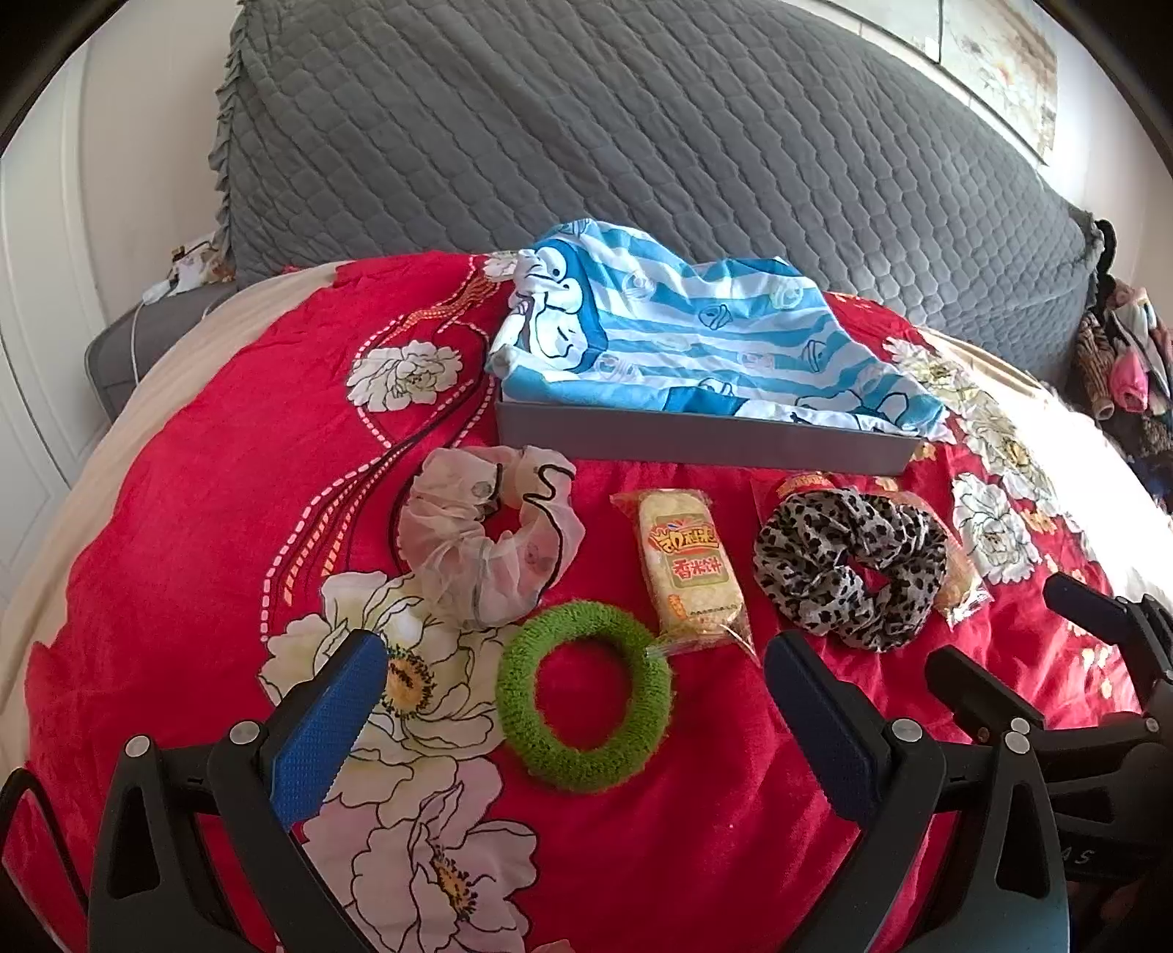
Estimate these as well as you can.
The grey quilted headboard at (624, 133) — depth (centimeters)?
48.3 cm
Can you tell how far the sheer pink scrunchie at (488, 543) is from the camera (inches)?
7.7 in
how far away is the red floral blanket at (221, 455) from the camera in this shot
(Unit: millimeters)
230 mm
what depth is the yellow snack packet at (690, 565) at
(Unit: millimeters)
195 mm
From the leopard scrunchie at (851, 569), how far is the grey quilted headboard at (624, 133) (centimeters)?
63.5 cm
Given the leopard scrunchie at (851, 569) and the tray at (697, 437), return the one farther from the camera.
the tray
